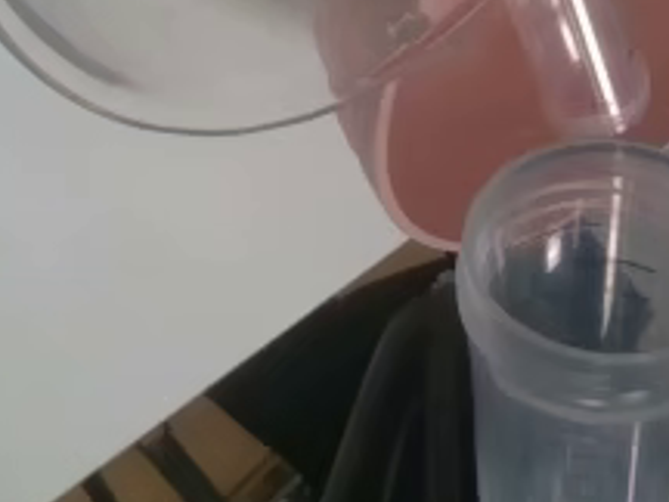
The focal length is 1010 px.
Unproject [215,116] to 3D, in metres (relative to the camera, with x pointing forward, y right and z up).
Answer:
(0.292, -0.031, 0.036)

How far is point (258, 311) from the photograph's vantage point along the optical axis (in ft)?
1.248

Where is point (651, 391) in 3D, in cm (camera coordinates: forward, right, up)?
(9.9, 3.3, -1.4)

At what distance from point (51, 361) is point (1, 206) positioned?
74mm

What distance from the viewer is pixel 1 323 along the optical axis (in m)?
0.303

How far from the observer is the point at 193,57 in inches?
10.68

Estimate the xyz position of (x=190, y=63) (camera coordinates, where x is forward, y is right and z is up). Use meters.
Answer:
(0.272, -0.035, 0.047)

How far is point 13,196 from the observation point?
0.272 m

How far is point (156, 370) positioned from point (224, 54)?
0.135 meters

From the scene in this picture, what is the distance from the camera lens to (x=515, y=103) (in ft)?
0.961

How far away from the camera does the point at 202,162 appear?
0.998 feet

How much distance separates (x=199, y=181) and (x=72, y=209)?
39mm

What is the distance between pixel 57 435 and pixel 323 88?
0.155 m

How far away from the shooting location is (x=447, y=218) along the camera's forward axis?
0.256 metres

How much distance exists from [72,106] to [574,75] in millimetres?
132

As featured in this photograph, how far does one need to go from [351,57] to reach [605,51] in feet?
0.336

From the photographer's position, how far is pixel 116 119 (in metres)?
0.271

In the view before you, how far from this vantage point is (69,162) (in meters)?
0.274
